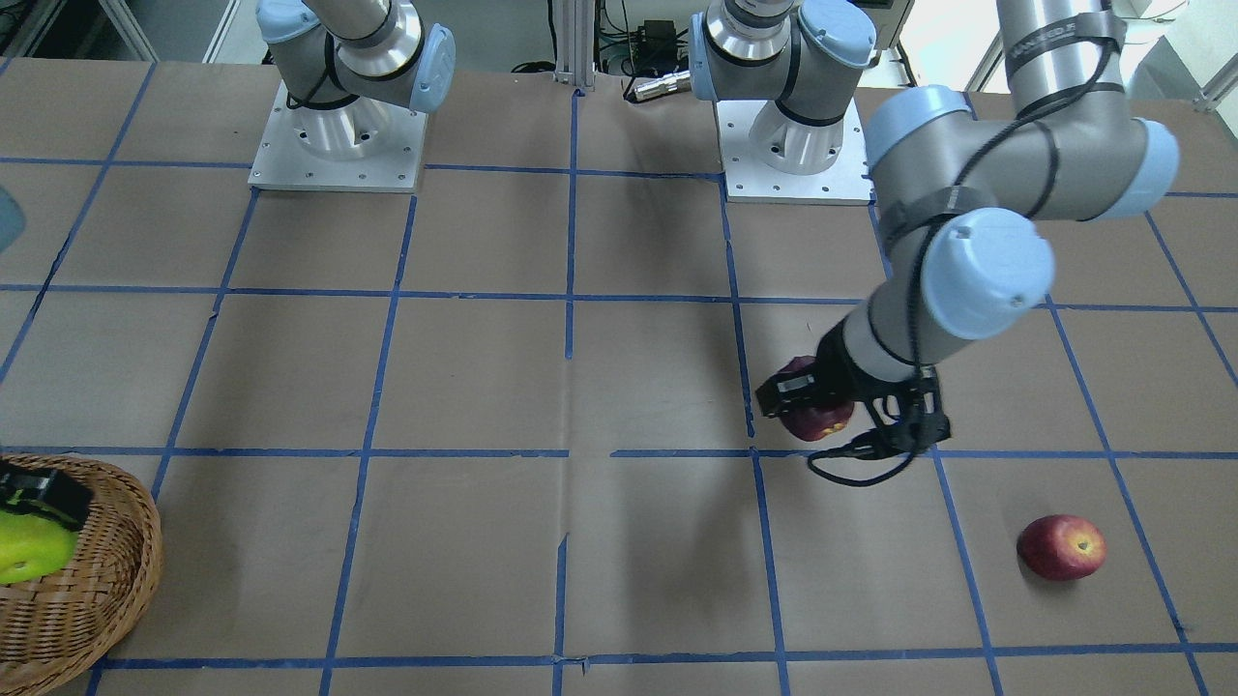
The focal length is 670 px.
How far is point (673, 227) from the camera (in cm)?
104.6
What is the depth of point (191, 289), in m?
0.947
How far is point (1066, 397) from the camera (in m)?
0.931
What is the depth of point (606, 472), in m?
0.840
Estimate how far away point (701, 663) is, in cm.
73.8
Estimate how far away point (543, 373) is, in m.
0.906
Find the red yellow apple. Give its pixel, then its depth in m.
(1052, 545), 0.766 m
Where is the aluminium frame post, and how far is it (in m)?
(574, 19), 1.090 m
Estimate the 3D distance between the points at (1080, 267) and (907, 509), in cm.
52.4
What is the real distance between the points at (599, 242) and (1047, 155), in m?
0.637
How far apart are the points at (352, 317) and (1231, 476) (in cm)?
118.7
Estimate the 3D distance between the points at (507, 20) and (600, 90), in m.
1.378
